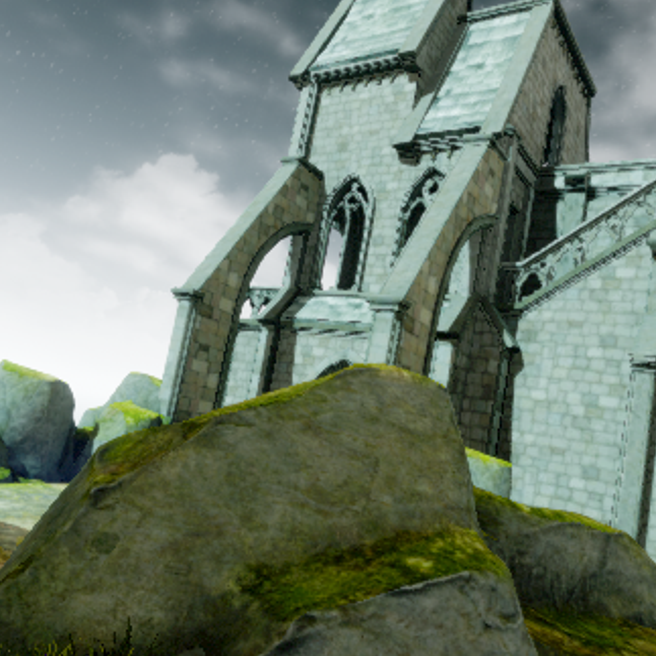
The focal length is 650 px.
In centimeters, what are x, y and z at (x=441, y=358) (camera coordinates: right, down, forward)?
(329, 90, 1887)

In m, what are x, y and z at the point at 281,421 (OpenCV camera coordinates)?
(-0.51, 1.03, 7.07)

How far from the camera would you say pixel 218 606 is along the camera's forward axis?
5.60 metres

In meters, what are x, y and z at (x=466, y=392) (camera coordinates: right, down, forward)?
(4.09, 1.94, 19.28)

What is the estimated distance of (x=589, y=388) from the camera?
18.1 meters

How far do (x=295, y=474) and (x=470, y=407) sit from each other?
13228mm

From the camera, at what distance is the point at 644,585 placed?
861cm

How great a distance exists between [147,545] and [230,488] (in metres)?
0.97

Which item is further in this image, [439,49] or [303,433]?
[439,49]

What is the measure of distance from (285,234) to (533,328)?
29.2 feet

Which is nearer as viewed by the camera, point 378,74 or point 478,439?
point 478,439

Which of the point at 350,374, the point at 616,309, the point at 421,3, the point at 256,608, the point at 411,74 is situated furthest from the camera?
the point at 421,3

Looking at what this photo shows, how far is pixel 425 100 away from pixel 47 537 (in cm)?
2054

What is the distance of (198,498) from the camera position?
6261 mm

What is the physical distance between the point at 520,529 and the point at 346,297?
14854 mm

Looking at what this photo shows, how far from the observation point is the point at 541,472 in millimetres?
18267

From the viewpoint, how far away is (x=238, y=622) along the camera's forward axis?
210 inches

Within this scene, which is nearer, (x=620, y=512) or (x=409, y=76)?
(x=620, y=512)

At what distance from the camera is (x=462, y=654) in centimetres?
550

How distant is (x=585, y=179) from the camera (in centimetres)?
2175

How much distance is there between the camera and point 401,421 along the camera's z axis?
753 centimetres

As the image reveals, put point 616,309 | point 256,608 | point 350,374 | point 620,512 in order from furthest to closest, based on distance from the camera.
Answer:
point 616,309
point 620,512
point 350,374
point 256,608

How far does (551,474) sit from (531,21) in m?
15.5
